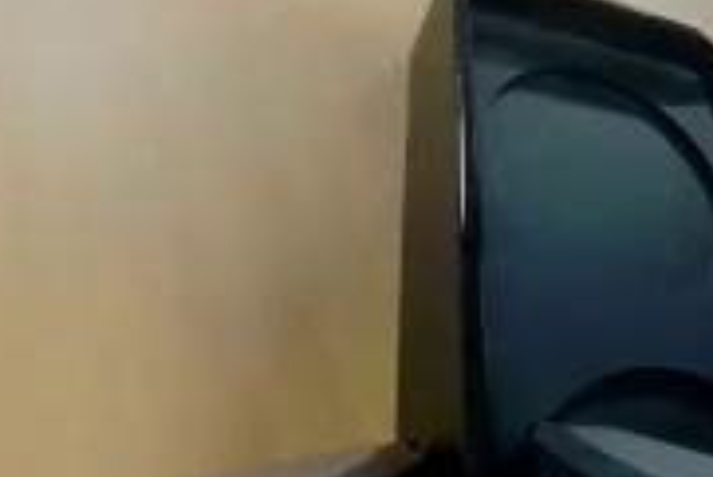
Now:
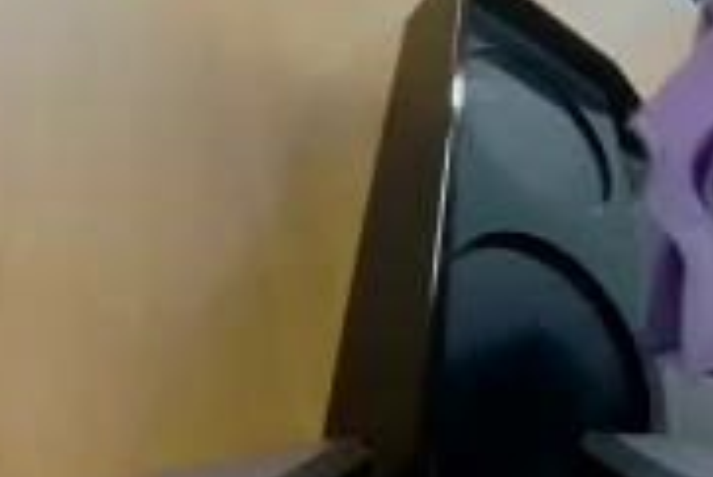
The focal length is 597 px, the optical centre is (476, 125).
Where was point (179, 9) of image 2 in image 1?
[125, 157]
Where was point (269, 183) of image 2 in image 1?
[277, 375]
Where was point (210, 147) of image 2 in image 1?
[190, 349]
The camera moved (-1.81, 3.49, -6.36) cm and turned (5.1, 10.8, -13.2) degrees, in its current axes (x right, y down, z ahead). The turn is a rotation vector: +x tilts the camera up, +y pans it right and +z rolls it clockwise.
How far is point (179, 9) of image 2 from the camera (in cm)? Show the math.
Match in image 1: (125, 157)
Lens distortion: too large to triangulate
Depth ≈ 18.7 cm
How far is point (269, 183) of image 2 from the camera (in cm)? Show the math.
Match in image 1: (277, 375)
Lens distortion: too large to triangulate
Depth ≈ 17.2 cm
